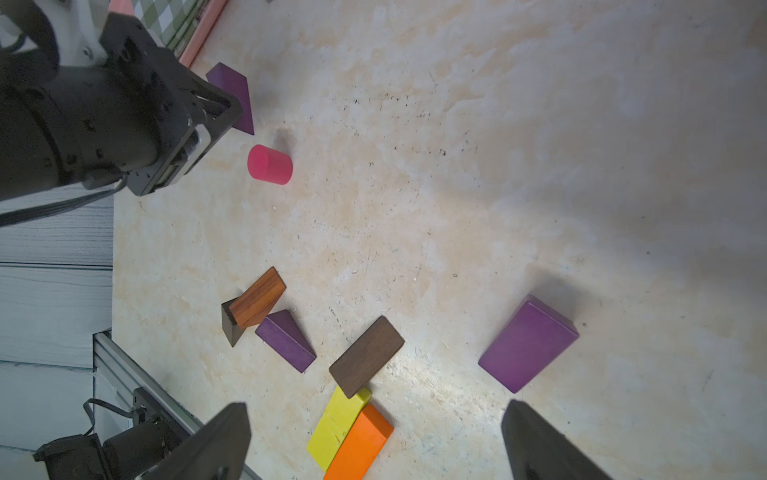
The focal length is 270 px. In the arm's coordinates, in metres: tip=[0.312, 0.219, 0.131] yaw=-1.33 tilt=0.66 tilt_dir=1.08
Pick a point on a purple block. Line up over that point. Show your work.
Purple block: pixel (536, 335)
Going straight down, the gripper lands at: (460, 323)
Gap right in the image ≈ 0.048 m
Gap up in the image ≈ 0.005 m (measured parallel to the ground, though from here the point appears below the landing spot)
Image right, in the arm's axes = (cos(yaw), sin(yaw)) = (cos(-1.33), sin(-1.33)) = (0.238, -0.971)
Image up, in the arm's axes = (-sin(yaw), cos(yaw)) = (0.971, 0.238)
Move = gap right · image right + gap up · image up = 0.048 · (0.238, -0.971) + 0.005 · (0.971, 0.238) = (0.016, -0.045) m
Target = tip + move = (0.312, 0.219) + (0.016, -0.045) = (0.328, 0.174) m
Distance to move = √(0.016² + (-0.045)²) = 0.048 m
Lined up already (within 0.02 m)? 0.048 ≥ 0.02, so no
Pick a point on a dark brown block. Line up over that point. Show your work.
Dark brown block: pixel (368, 354)
Going straight down, the gripper lands at: (460, 323)
Gap right in the image ≈ -0.072 m
Gap up in the image ≈ -0.032 m
Image right, in the arm's axes = (cos(yaw), sin(yaw)) = (cos(-1.33), sin(-1.33)) = (0.238, -0.971)
Image up, in the arm's axes = (-sin(yaw), cos(yaw)) = (0.971, 0.238)
Move = gap right · image right + gap up · image up = -0.072 · (0.238, -0.971) + (-0.032) · (0.971, 0.238) = (-0.048, 0.062) m
Target = tip + move = (0.312, 0.219) + (-0.048, 0.062) = (0.264, 0.281) m
Distance to move = √((-0.048)² + 0.062²) = 0.078 m
Lined up already (within 0.02 m)? 0.078 ≥ 0.02, so no
